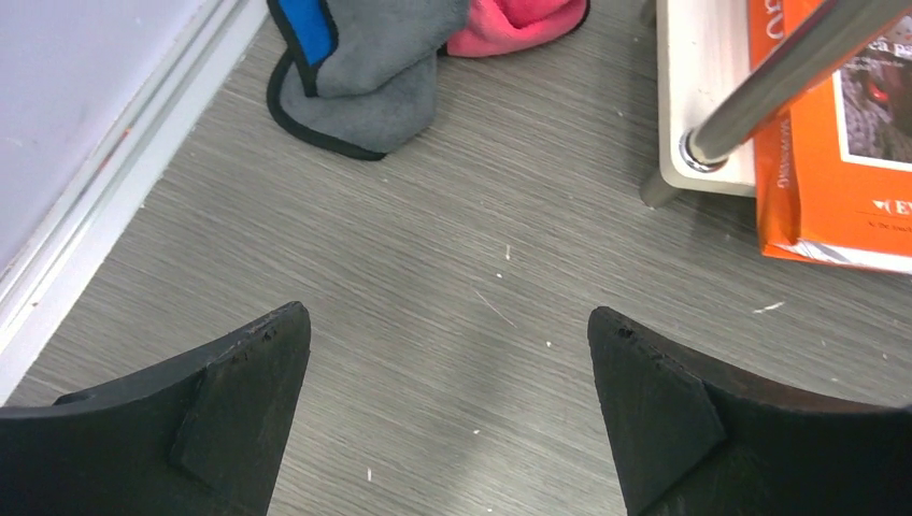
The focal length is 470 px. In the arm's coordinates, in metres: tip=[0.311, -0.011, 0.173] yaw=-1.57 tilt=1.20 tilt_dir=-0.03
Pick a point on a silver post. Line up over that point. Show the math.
Silver post: at (846, 22)
Where the gripper would land: (432, 365)
Error right in the image ≈ 0.150 m
Error up in the image ≈ 0.111 m
Image right, in the arm's axes = (cos(yaw), sin(yaw)) = (cos(-1.57), sin(-1.57)) = (0.001, -1.000)
Image up, in the arm's axes = (-sin(yaw), cos(yaw)) = (1.000, 0.001)
Move = error right × image right + error up × image up = 0.150 × (0.001, -1.000) + 0.111 × (1.000, 0.001) = (0.111, -0.150) m
New position = tip + move = (0.311, -0.011) + (0.111, -0.150) = (0.422, -0.161) m
Length of the move = √(0.111² + (-0.150)²) = 0.187 m
Lined up already (within 0.02 m)? 0.187 ≥ 0.02, so no
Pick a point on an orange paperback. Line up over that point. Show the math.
Orange paperback: at (834, 149)
Where the gripper would land: (432, 365)
Error right in the image ≈ 0.212 m
Error up in the image ≈ 0.105 m
Image right, in the arm's axes = (cos(yaw), sin(yaw)) = (cos(-1.57), sin(-1.57)) = (0.001, -1.000)
Image up, in the arm's axes = (-sin(yaw), cos(yaw)) = (1.000, 0.001)
Move = error right × image right + error up × image up = 0.212 × (0.001, -1.000) + 0.105 × (1.000, 0.001) = (0.105, -0.212) m
New position = tip + move = (0.311, -0.011) + (0.105, -0.212) = (0.416, -0.223) m
Length of the move = √(0.105² + (-0.212)²) = 0.237 m
Lined up already (within 0.02 m)? 0.237 ≥ 0.02, so no
